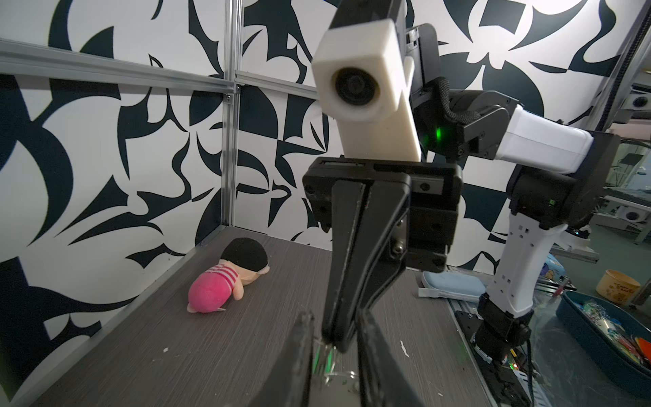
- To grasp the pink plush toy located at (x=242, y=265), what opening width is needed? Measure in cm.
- The breadth of the pink plush toy located at (x=242, y=265) is about 9 cm.
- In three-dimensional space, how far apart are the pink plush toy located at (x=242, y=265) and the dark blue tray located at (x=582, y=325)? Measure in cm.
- Taking depth into account, the pink plush toy located at (x=242, y=265) and the dark blue tray located at (x=582, y=325) are 88 cm apart.
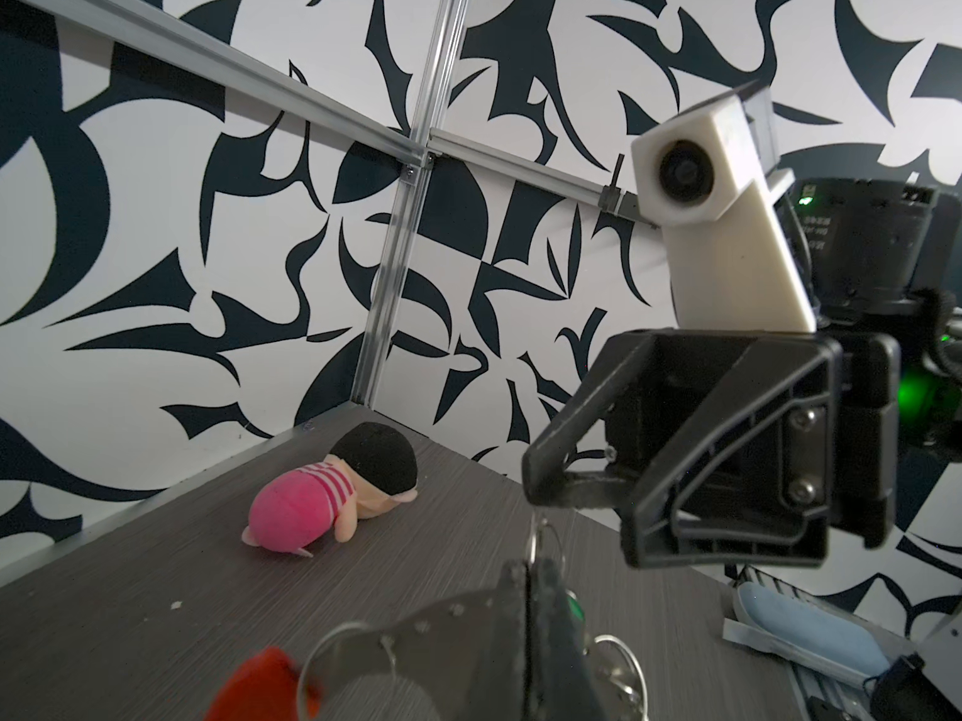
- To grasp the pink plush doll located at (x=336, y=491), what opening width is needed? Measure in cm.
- The breadth of the pink plush doll located at (x=336, y=491) is about 8 cm.
